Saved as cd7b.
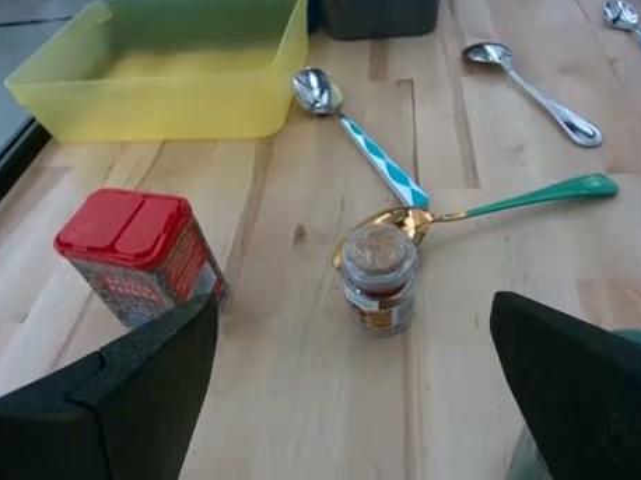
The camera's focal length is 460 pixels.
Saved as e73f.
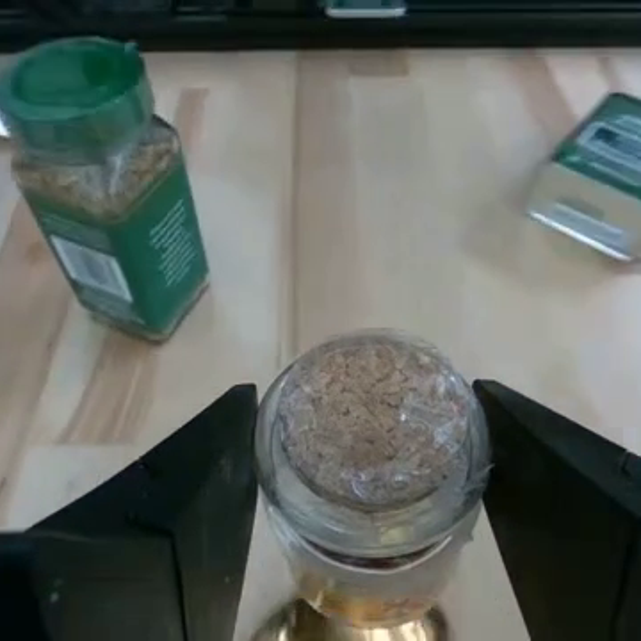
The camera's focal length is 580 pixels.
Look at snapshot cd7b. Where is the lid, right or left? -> left
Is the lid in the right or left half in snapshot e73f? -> left
